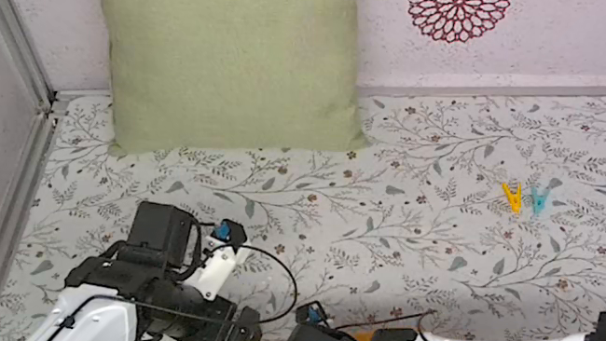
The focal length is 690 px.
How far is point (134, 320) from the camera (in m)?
0.607
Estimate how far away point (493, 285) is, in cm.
99.8
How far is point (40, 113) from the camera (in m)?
1.280
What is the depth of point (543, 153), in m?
1.160
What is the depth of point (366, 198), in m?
1.095
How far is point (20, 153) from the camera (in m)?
1.224
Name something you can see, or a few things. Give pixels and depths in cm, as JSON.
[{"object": "green cushion pillow", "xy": [278, 34], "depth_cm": 100.1}]
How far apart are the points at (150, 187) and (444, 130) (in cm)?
49.7
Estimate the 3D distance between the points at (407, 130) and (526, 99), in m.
0.227
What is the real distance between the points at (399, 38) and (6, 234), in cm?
72.2
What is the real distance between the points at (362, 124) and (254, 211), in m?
0.252
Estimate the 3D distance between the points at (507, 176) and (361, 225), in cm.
25.9
